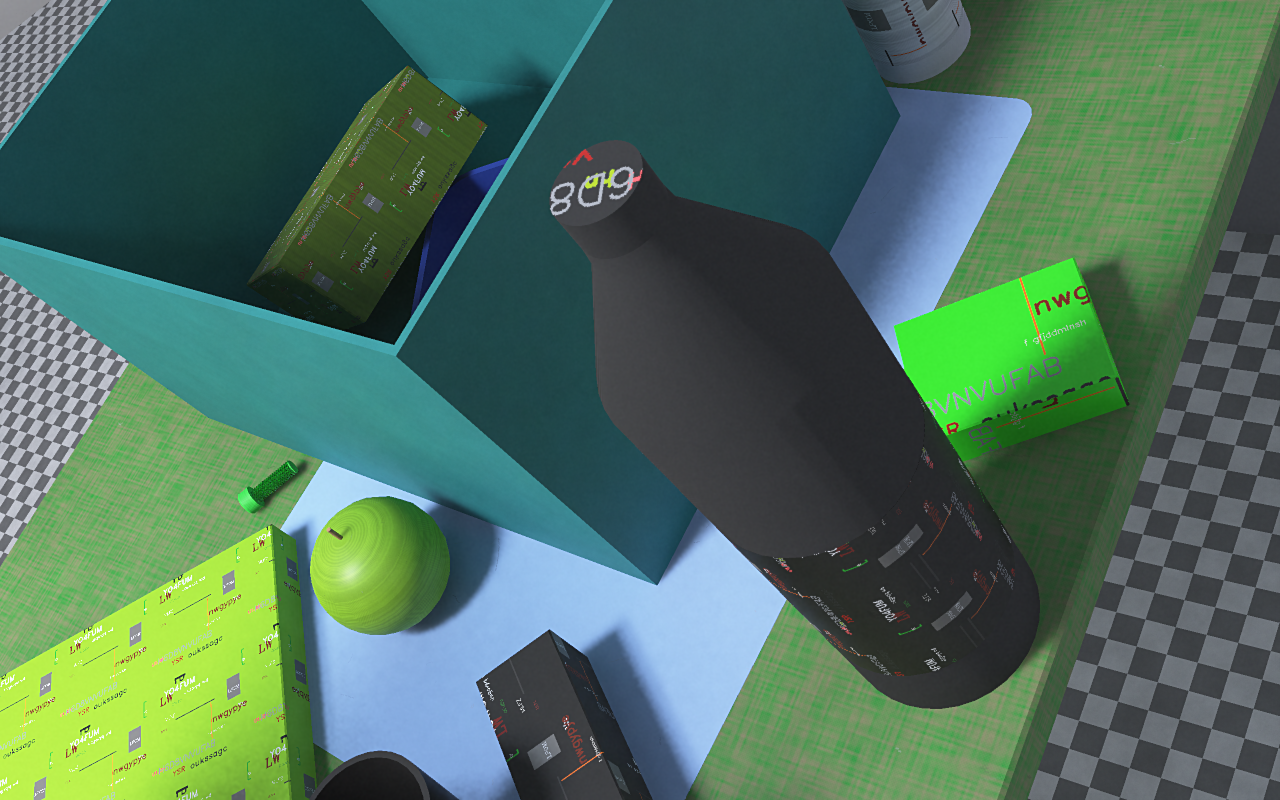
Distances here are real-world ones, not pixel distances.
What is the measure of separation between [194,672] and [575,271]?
1.181 ft

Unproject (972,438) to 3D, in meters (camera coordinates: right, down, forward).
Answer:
(0.152, 0.018, 0.635)

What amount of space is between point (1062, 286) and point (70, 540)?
67.7 cm

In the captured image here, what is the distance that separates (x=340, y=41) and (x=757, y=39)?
1.312 feet

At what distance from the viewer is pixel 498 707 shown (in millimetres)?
658

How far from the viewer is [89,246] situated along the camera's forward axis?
0.854m

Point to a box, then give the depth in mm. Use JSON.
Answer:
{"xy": [368, 204], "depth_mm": 842}

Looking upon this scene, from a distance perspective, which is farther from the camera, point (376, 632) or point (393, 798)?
point (376, 632)

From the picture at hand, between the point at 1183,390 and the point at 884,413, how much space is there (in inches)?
50.66

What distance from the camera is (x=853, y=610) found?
20.32 inches

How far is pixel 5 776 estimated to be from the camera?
82.4cm

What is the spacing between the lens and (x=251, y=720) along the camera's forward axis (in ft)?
2.465

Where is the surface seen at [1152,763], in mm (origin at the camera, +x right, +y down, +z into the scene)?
(523, 371, 1423)

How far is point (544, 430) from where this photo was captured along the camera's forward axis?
611 millimetres

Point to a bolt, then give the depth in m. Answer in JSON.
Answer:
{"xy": [266, 488], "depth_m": 0.865}

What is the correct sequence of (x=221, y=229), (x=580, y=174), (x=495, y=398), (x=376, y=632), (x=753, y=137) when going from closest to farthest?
(x=580, y=174)
(x=495, y=398)
(x=753, y=137)
(x=376, y=632)
(x=221, y=229)

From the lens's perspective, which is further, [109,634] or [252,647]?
[109,634]

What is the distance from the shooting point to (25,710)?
846mm

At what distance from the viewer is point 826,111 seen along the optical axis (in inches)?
28.60
